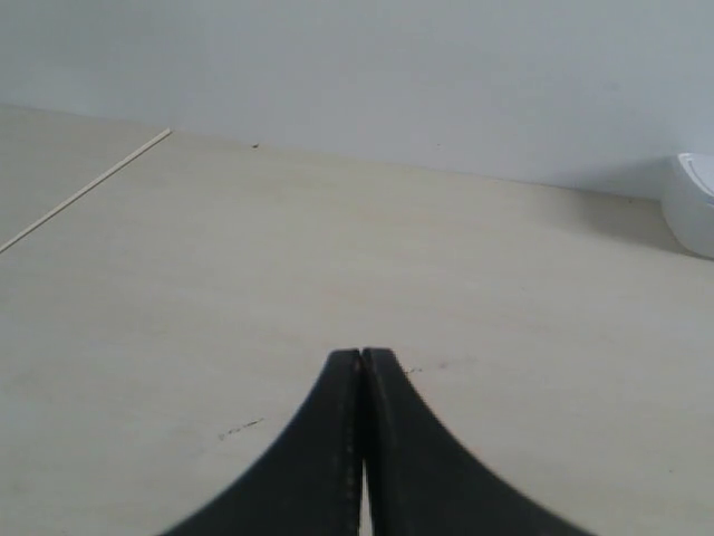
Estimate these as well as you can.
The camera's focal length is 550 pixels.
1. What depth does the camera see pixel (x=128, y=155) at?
64.8 cm.
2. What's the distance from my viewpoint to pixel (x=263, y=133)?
69.6 cm.
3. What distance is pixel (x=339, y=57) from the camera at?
61.5 cm.
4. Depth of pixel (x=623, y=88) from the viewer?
56.9 cm.
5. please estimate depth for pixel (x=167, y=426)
32.9 cm.
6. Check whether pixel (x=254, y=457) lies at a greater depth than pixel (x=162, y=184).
No.
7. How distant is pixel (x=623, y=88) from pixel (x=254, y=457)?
50.3 cm.
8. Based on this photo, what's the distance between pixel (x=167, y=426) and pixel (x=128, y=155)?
41.2 cm.
